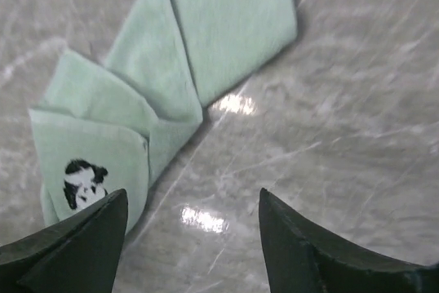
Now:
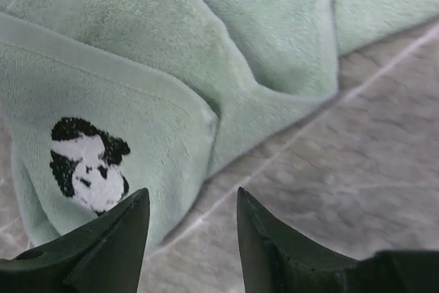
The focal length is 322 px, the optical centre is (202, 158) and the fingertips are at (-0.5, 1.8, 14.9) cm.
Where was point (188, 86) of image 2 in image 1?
[133, 130]
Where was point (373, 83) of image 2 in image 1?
[224, 116]
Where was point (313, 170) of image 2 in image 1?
[208, 168]
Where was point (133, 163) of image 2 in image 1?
[110, 180]
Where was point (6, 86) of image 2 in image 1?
[42, 149]
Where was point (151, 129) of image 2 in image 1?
[117, 157]
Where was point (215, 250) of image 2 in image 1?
[164, 235]
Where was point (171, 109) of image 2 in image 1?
[125, 144]
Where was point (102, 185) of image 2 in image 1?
[93, 198]
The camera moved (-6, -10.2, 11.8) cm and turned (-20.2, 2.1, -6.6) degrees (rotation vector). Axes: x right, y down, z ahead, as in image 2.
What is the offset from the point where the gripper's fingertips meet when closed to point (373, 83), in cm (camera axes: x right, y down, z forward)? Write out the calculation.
Match in image 1: (224, 116)
Lens distortion: small
With the camera's turn undone = (224, 116) rotated by (20.2, -2.1, 6.6) degrees = (226, -7)
Disparity in x = 226 - 373 = -147 px
Pixels from centre = 226 - 202 = 24 px
Depth = (focal length * move right - pixels from centre * move ahead) / disparity = (322 * (-6) - 24 * 11.8) / (-147) = (-1932 - 283.2) / (-147) = -2215.2 / (-147) = 15.1 cm
Right of the camera = (x - centre x) * depth / focal length = (373 - 202) * 15.1 / 322 = 8.0 cm
Down from the camera = (y - centre y) * depth / focal length = (83 - 158) * 15.1 / 322 = -3.5 cm
From the fingertips = (right, down, depth) - fingertips = (8.0, -3.5, 15.1) - (-0.5, 1.8, 14.9) = (8.5, -5.3, 0.2) cm
Would the fingertips close on that exact spot? no
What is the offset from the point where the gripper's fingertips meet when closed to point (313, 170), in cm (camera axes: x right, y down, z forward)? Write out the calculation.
Match in image 1: (208, 168)
Lens distortion: small
With the camera's turn undone = (208, 168) rotated by (20.2, -2.1, 6.6) degrees = (202, 51)
Disparity in y = 51 - 170 = -119 px
Pixels from centre = 51 - 158 = -107 px
Depth = (focal length * move down - pixels from centre * move ahead) / disparity = (322 * (-10.2) - (-107) * 11.8) / (-119) = (-3284.4 - (-1262.6)) / (-119) = -2021.8 / (-119) = 17.0 cm
Right of the camera = (x - centre x) * depth / focal length = (313 - 202) * 17.0 / 322 = 5.9 cm
Down from the camera = (y - centre y) * depth / focal length = (170 - 158) * 17.0 / 322 = 0.6 cm
From the fingertips = (right, down, depth) - fingertips = (5.9, 0.6, 17.0) - (-0.5, 1.8, 14.9) = (6.4, -1.2, 2.1) cm
Would the fingertips close on that exact spot? no
